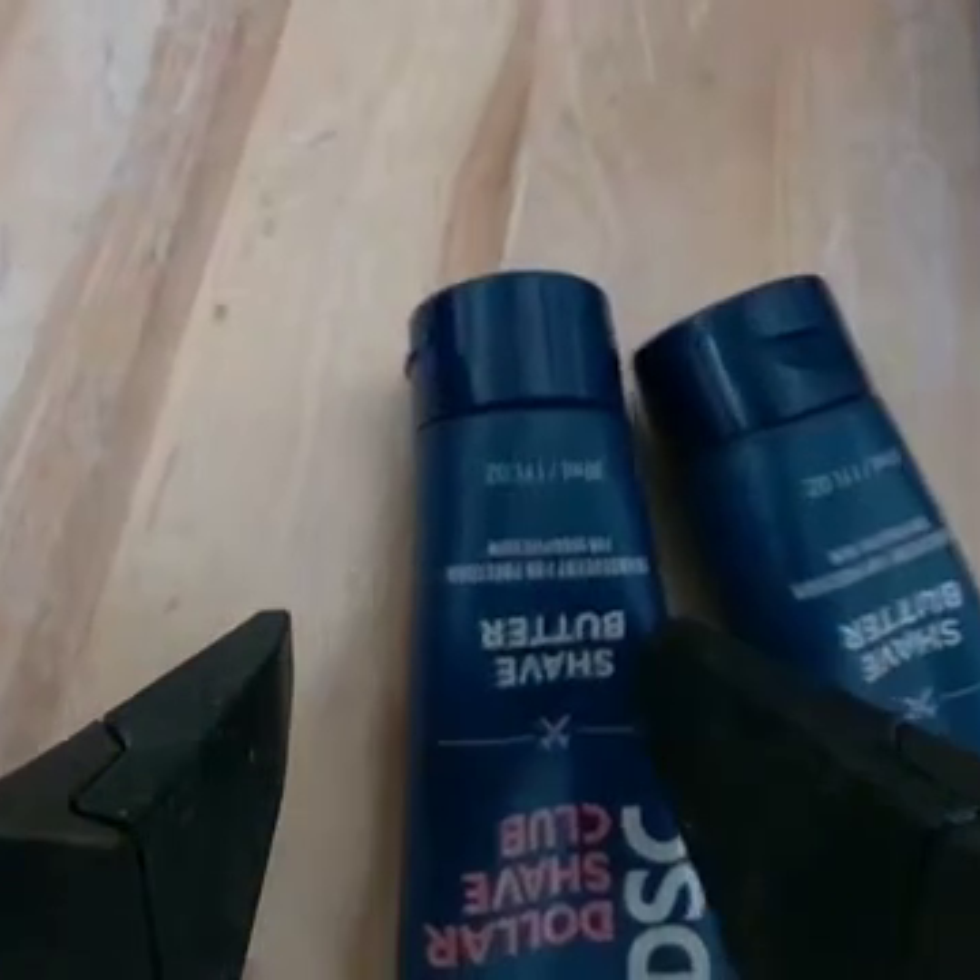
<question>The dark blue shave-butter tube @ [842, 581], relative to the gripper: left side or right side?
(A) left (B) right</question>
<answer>(B)</answer>
